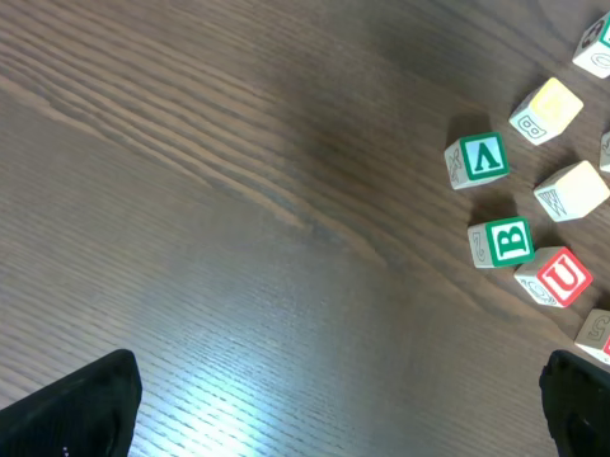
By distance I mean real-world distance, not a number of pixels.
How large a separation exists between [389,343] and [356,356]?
25 mm

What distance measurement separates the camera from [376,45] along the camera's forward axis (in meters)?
0.307

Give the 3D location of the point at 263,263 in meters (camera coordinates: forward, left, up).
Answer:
(0.292, 0.028, -0.024)

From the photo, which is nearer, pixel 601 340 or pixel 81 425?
pixel 81 425

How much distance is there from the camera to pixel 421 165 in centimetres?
29.8

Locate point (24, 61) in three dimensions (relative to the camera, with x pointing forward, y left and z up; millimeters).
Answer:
(305, 197, 118)

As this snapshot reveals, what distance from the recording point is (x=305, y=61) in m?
0.305

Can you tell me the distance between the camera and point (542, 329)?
287 mm

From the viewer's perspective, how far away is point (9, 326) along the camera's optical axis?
0.287m

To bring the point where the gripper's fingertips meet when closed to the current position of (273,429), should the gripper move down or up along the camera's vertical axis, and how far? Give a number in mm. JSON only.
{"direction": "down", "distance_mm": 103}

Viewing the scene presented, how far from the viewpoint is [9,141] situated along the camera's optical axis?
0.299 m

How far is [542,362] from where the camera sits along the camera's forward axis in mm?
285

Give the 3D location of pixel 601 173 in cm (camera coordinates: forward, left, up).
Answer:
(29.8, -22.8, 4.3)

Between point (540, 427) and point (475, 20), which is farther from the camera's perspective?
point (475, 20)

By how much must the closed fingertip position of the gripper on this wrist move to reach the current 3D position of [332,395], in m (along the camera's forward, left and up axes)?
(0.188, -0.013, -0.081)

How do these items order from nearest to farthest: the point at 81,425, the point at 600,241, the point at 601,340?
the point at 81,425
the point at 601,340
the point at 600,241

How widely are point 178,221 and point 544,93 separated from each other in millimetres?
269

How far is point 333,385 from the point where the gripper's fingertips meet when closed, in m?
0.204

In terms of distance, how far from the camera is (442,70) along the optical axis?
12.00 inches

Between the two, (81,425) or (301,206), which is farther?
(301,206)

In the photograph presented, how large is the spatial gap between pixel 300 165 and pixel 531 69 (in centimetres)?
19.5

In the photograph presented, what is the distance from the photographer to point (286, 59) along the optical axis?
1.002 feet

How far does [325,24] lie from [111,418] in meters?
0.297

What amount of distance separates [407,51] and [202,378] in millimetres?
279

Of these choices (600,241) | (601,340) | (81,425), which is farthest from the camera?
(600,241)

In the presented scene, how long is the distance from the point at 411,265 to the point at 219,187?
0.147 meters

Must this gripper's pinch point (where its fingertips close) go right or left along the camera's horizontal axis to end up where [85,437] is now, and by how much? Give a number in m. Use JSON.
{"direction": "left", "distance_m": 0.049}
